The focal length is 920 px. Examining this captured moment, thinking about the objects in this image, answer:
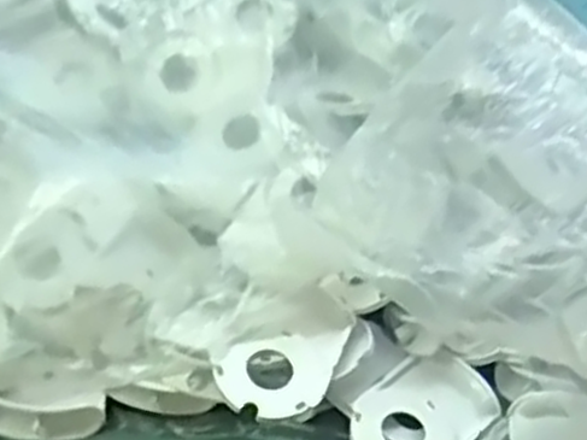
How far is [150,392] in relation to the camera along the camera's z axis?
1.601 feet

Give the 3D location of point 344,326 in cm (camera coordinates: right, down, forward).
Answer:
(2.7, 5.6, 48.5)

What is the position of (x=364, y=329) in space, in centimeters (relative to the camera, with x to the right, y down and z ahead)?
(3.8, 5.9, 49.1)

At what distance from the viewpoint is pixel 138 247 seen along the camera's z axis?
1.713 feet

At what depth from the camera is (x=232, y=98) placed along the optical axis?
57.1 cm

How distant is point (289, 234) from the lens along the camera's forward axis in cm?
43.7

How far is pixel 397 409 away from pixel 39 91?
0.29m

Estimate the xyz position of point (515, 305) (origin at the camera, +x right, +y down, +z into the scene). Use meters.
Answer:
(0.094, 0.036, 0.382)

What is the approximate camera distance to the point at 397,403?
0.48 m

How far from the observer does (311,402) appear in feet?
1.48

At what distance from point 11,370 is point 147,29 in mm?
231

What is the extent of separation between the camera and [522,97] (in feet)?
1.46

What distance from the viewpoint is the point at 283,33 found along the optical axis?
0.60 metres

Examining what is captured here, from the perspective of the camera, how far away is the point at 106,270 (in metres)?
0.51

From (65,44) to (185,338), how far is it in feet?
0.73
